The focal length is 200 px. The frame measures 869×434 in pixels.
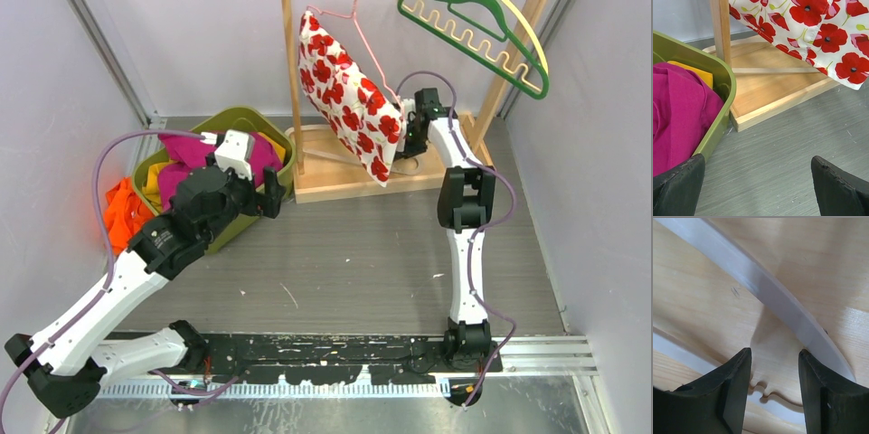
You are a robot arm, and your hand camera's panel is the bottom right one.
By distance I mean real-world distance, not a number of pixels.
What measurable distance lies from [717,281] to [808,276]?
0.07m

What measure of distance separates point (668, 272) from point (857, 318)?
0.14m

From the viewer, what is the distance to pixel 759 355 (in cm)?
15.9

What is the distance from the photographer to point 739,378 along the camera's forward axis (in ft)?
0.33

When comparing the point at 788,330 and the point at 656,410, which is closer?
the point at 656,410

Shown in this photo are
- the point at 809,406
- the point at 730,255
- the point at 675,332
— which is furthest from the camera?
the point at 675,332

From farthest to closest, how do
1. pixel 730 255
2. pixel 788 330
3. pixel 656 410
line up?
pixel 788 330 → pixel 730 255 → pixel 656 410

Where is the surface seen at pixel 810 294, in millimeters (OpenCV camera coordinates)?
(35, -22, 134)

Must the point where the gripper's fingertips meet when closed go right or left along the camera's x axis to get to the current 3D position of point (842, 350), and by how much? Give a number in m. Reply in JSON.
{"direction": "right", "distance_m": 0.052}

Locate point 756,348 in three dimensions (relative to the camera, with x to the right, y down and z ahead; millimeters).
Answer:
(-3, 18, 158)

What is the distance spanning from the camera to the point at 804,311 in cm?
12.9

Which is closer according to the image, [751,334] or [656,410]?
[656,410]

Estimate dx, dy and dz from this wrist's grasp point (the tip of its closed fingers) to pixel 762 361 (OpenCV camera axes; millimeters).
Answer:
(-9, 10, 12)

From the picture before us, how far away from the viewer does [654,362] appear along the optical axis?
0.19 metres

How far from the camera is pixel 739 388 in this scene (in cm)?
10.2

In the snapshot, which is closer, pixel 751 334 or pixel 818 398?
pixel 818 398

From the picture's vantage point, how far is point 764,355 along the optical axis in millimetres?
158

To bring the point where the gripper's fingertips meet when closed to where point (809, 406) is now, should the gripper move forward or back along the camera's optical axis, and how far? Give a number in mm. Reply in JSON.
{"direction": "back", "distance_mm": 55}

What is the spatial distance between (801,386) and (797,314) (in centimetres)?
4.8

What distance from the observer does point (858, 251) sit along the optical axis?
11.8 cm

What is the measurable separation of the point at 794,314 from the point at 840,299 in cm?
3.4

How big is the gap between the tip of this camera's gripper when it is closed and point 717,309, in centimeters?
5.5

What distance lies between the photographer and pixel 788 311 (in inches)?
5.11

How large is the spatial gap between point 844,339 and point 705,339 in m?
0.11

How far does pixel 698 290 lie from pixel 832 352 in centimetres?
11.1

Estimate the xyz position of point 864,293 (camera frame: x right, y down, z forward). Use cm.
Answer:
(7.0, -2.2, 12.5)

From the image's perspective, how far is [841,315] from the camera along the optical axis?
13.3 centimetres
